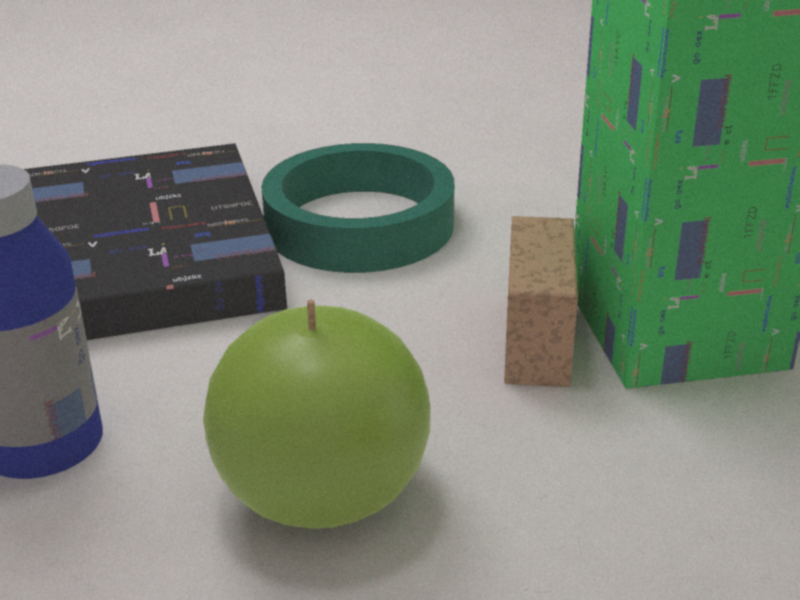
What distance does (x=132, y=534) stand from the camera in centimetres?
38.5

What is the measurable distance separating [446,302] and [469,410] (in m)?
0.080

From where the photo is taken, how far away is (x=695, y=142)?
39.8 centimetres

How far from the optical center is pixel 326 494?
0.352 m

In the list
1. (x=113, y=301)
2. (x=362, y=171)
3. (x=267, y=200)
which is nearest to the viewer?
(x=113, y=301)

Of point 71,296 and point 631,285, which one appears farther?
point 631,285

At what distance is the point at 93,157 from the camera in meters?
0.648

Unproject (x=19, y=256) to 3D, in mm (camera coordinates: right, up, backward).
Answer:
(-126, 14, -373)

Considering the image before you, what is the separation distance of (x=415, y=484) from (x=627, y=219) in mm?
128

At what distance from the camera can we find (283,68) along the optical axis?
76.7 centimetres

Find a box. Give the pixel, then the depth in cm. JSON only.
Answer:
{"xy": [541, 302], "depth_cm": 43.3}

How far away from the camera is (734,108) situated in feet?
1.291

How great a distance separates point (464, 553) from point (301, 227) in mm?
204

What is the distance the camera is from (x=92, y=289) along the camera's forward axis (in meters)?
0.483

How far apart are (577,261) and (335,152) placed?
15.8cm

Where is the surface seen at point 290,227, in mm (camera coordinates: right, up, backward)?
(-52, 34, -533)

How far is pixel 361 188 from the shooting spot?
1.984 ft

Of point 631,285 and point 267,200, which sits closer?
point 631,285
